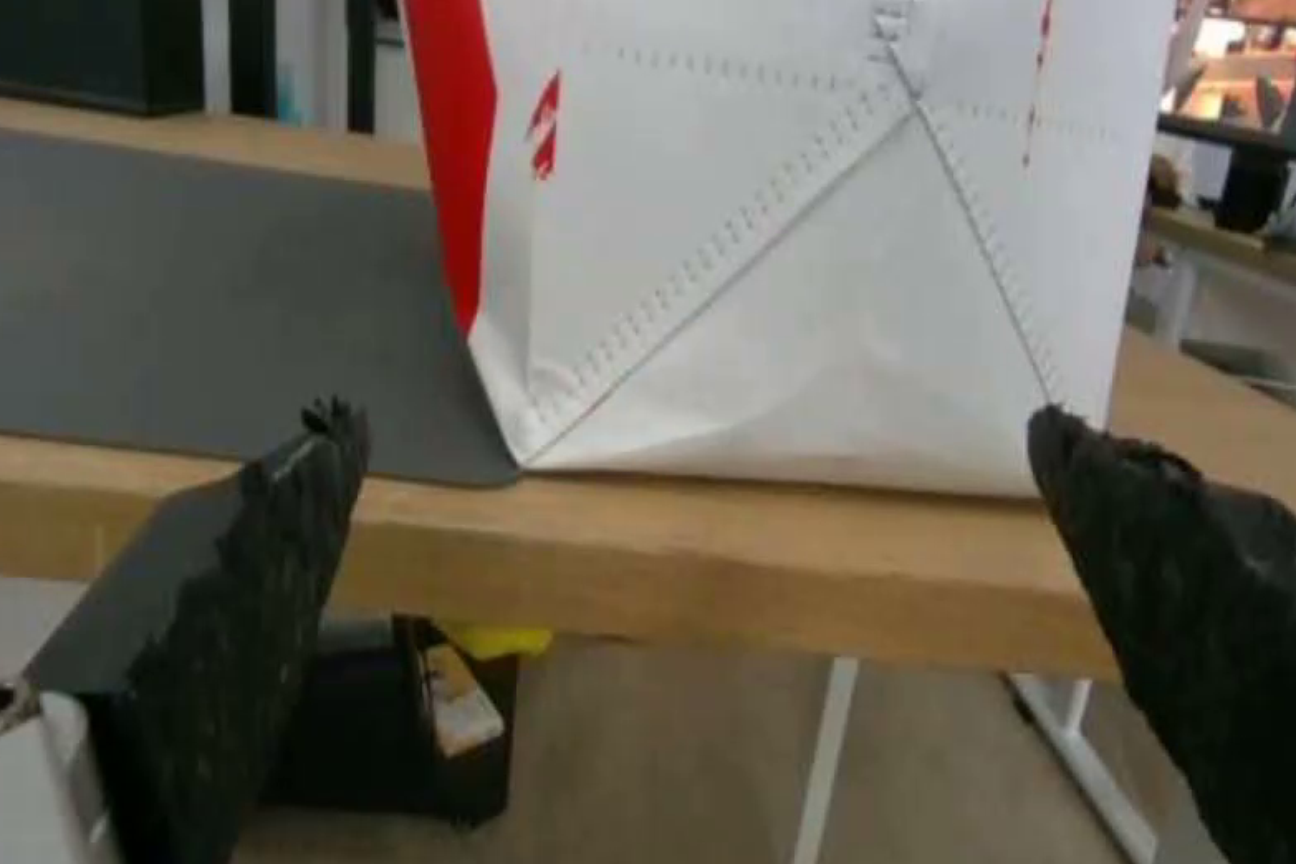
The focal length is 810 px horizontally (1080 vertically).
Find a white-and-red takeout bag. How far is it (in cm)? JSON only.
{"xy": [787, 115], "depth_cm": 22.6}
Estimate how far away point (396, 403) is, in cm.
27.1
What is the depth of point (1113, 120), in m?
0.240
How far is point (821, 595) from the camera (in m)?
0.223
